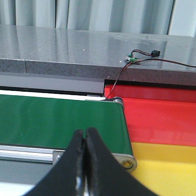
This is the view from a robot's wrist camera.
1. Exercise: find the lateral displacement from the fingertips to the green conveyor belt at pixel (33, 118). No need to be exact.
Left: 0.09 meters
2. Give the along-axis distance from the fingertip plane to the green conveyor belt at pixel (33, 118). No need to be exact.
0.22 meters
